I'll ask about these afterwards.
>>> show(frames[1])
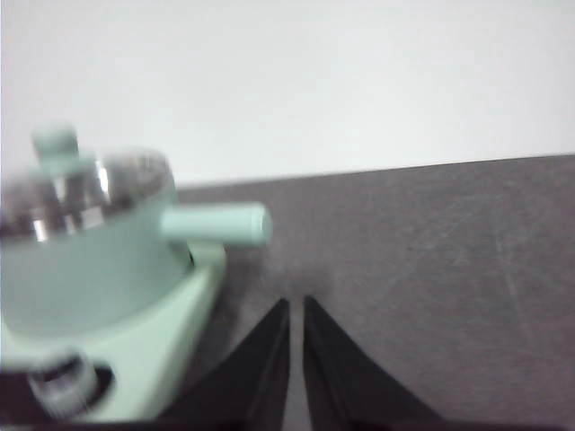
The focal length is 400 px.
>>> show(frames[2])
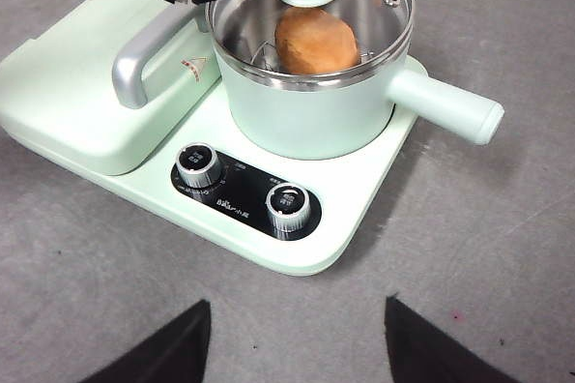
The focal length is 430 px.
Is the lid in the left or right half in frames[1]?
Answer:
left
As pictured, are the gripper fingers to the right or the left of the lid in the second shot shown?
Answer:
left
